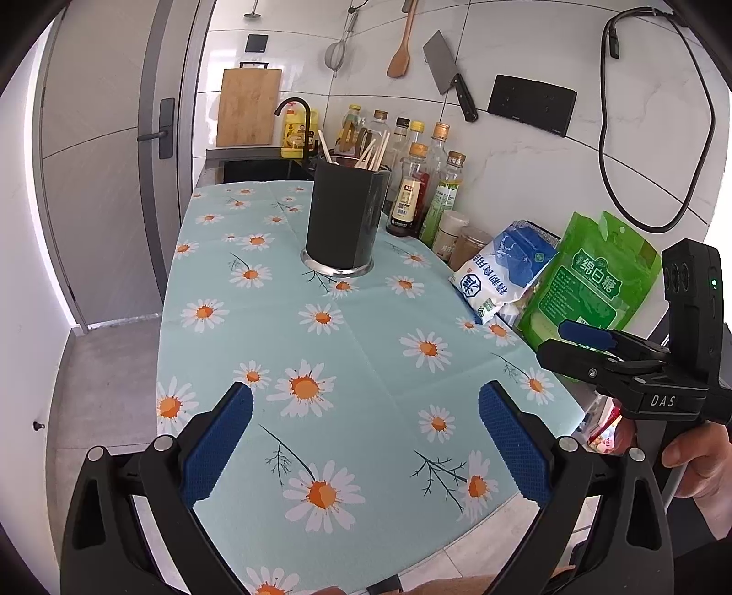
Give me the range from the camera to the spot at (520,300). 40.1 cm
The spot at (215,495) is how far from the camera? 15.8 cm
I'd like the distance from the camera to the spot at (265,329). 31.0 cm
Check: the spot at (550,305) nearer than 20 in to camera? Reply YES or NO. YES
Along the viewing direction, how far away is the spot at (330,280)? 41.1 cm
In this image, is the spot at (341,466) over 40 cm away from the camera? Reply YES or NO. NO
